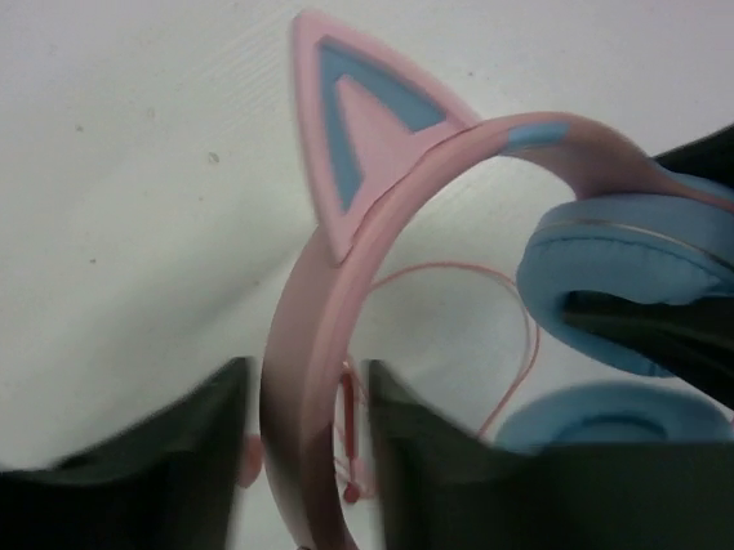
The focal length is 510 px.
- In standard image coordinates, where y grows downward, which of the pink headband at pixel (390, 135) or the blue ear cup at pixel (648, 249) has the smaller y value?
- The pink headband
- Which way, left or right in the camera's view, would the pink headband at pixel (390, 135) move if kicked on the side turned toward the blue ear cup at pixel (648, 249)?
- Left
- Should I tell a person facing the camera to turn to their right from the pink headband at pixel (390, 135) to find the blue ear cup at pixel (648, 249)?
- No
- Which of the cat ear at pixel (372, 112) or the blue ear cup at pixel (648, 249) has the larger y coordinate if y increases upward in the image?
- The cat ear
